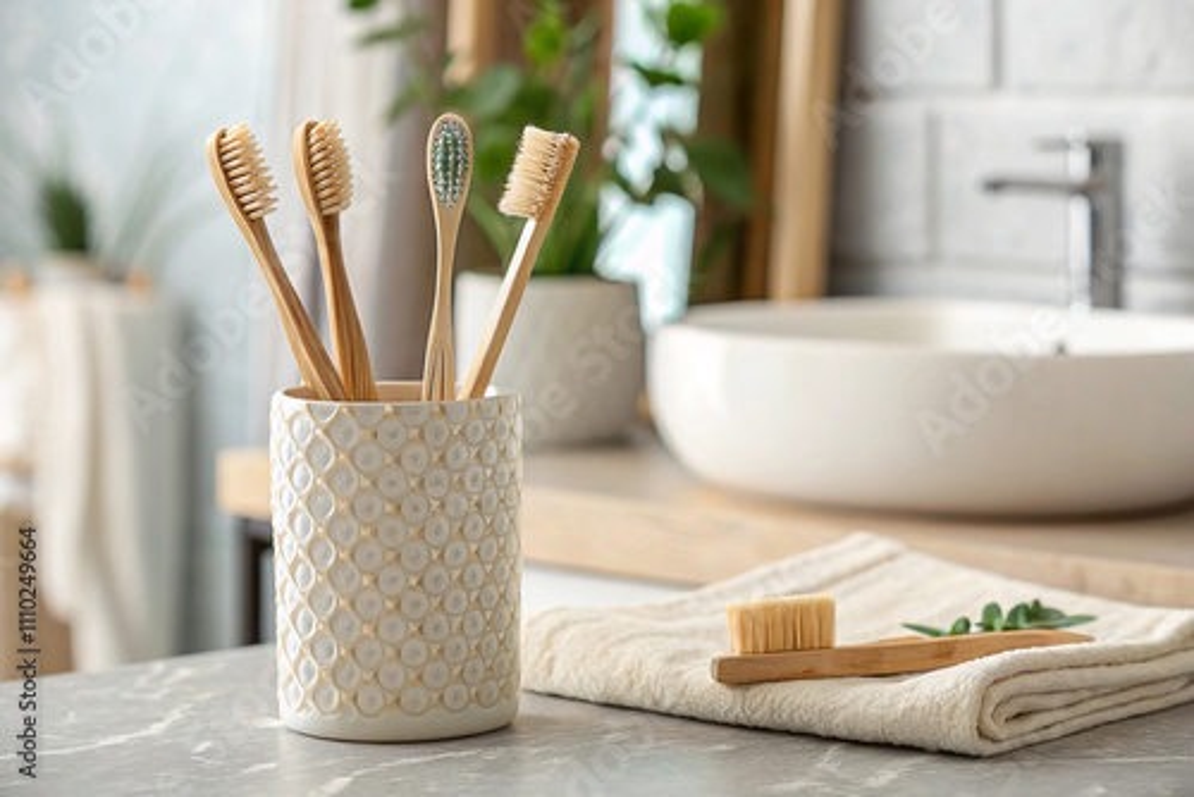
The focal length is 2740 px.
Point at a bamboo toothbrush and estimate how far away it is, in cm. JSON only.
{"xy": [817, 657], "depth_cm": 86.0}
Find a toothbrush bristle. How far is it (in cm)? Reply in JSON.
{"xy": [782, 623], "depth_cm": 86.4}
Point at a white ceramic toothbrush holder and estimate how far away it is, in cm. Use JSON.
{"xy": [395, 564], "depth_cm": 83.7}
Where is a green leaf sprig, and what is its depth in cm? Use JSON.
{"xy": [1006, 621], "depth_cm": 91.8}
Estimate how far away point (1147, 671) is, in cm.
87.8
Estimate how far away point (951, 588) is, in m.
0.984
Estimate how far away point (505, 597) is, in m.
0.860
